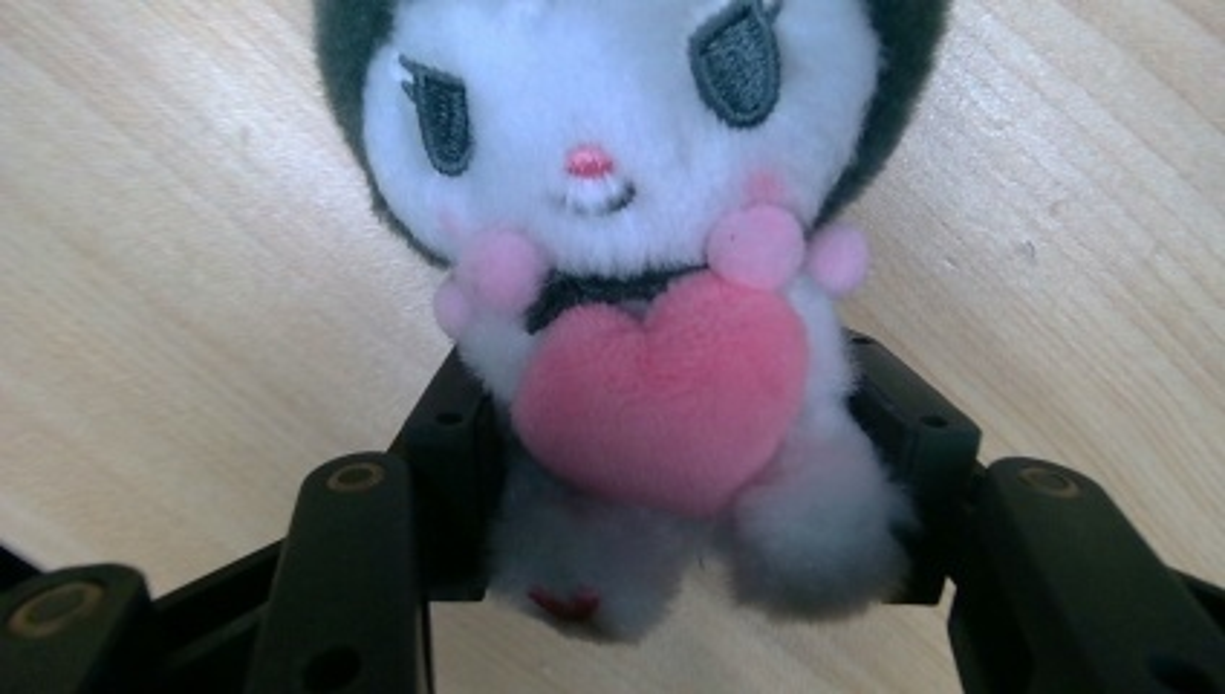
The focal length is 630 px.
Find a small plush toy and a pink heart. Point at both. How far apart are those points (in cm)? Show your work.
Small plush toy: pixel (619, 151), depth ≈ 5.8 cm
Pink heart: pixel (657, 397), depth ≈ 6.2 cm
Difference in the image plane ≈ 2.3 cm
Depth difference = 6.2 − 5.8 = 0.4 cm
Total distance = √(difference in the image plane² + depth difference²) = √(2.3² + 0.4²) = 2.3 cm
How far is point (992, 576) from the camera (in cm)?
6.2
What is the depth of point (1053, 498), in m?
0.065
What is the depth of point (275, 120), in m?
0.111
